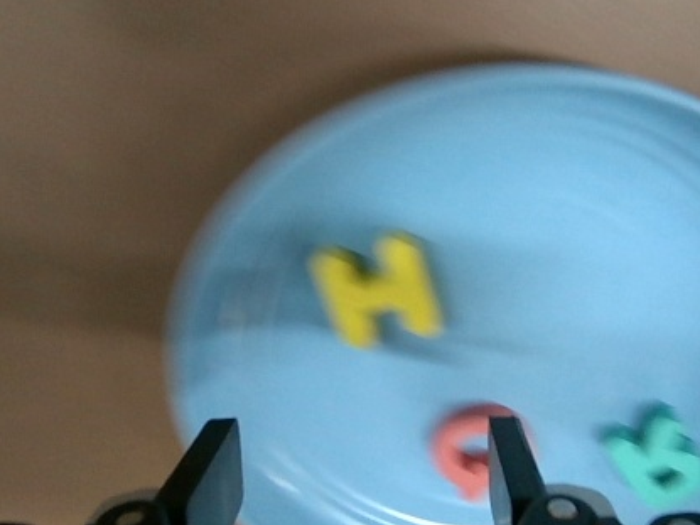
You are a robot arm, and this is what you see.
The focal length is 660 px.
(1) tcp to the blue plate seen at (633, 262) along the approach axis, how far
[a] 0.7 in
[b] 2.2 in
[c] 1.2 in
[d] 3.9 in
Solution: c
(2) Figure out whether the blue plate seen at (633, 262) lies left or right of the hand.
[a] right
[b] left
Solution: a
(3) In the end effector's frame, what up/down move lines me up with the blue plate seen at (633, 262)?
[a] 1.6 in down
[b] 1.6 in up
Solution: b
